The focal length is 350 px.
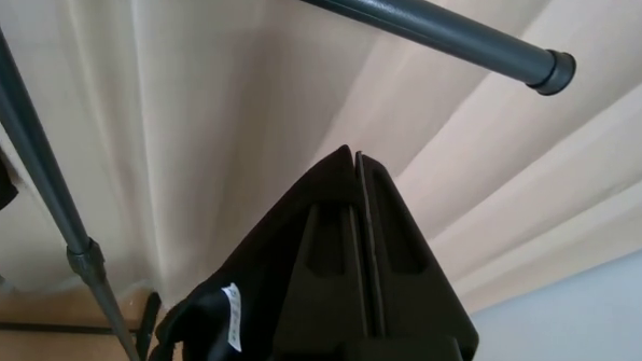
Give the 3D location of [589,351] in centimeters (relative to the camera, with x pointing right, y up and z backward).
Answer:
(63.2, -40.3, -81.4)

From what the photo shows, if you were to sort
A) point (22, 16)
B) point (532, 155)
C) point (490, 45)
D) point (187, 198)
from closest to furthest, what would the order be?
point (490, 45), point (22, 16), point (532, 155), point (187, 198)

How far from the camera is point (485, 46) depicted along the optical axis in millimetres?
176

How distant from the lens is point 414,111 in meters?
0.494

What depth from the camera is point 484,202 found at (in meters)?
0.650

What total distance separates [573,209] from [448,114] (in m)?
0.370

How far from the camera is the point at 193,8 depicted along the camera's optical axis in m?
0.394

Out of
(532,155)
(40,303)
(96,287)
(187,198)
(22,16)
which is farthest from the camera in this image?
(40,303)

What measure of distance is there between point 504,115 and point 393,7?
39.1cm

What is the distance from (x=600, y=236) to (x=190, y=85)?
857 millimetres

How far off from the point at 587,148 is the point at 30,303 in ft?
4.694

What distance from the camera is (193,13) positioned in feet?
1.310

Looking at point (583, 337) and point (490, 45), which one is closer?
point (490, 45)

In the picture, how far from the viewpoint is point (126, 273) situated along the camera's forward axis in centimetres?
106.1

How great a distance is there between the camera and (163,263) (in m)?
0.886

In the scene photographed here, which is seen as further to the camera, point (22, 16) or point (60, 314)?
point (60, 314)

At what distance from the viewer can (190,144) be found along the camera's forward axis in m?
0.579

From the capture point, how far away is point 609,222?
695 mm

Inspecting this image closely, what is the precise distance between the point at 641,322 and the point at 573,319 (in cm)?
14.6

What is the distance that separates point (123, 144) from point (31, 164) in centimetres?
35.4

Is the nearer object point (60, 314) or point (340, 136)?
point (340, 136)

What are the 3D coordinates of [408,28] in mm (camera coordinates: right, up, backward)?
(43, 73, -170)

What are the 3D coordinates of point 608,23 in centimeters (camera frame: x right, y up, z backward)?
(30.9, 16.9, -37.3)
